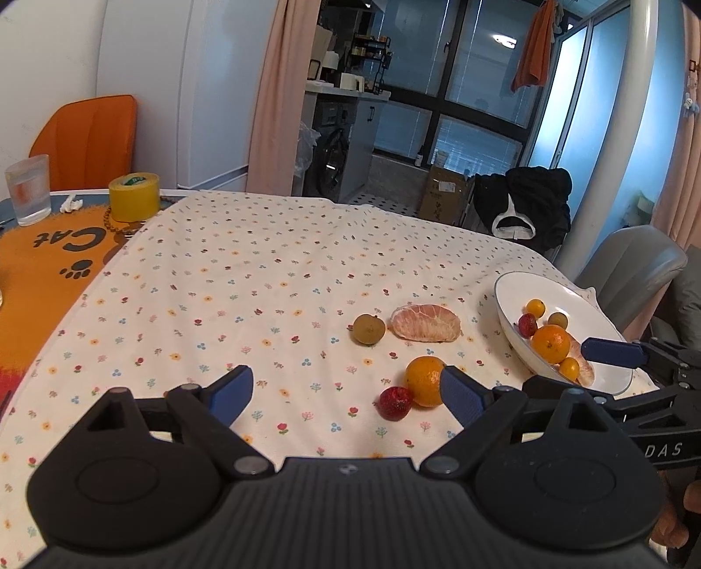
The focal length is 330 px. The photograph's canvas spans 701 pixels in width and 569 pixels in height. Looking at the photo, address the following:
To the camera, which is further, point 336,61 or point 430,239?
point 336,61

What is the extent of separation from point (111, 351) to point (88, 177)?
0.899 m

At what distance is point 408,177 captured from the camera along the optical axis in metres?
2.625

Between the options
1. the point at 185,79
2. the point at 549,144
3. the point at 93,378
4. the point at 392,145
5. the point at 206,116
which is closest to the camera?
the point at 93,378

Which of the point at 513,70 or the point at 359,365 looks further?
the point at 513,70

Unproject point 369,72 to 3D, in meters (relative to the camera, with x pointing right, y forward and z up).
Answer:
(0.182, 2.289, 1.854)

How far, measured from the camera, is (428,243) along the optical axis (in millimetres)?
481

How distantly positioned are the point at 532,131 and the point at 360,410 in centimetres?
270.5

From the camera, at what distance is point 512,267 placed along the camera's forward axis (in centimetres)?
47.0

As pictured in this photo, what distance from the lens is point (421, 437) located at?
21.4 centimetres

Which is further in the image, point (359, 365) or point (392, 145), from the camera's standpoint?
point (392, 145)

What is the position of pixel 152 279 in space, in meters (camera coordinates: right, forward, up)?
(-0.186, 0.271, 0.013)

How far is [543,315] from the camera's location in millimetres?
364

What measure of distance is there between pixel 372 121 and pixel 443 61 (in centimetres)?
86.3

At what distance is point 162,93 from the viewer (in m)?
0.698

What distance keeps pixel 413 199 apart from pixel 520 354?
2588 mm

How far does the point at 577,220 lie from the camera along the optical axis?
109.4 cm

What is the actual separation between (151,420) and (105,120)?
3.509 feet

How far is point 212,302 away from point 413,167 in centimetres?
260.7

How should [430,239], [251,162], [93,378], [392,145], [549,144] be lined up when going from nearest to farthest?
[93,378] → [430,239] → [251,162] → [549,144] → [392,145]

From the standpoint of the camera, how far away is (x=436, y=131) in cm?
244.8

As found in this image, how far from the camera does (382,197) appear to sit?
279.5cm

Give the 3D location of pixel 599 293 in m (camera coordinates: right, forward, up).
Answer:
(0.985, 0.998, 0.000)
